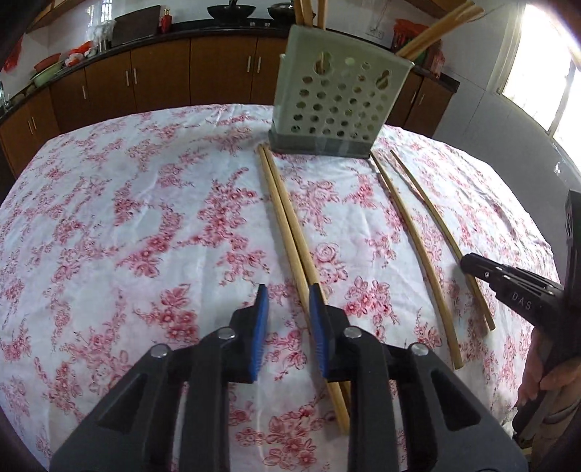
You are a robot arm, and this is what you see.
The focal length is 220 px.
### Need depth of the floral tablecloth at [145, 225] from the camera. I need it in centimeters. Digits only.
15.0

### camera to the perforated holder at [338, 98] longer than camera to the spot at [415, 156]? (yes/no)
No.

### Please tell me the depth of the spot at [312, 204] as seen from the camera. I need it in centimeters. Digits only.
19.2

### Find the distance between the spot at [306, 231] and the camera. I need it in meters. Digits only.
0.173

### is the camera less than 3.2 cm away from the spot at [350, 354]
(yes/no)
No.

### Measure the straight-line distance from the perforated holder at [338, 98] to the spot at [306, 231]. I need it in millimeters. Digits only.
142

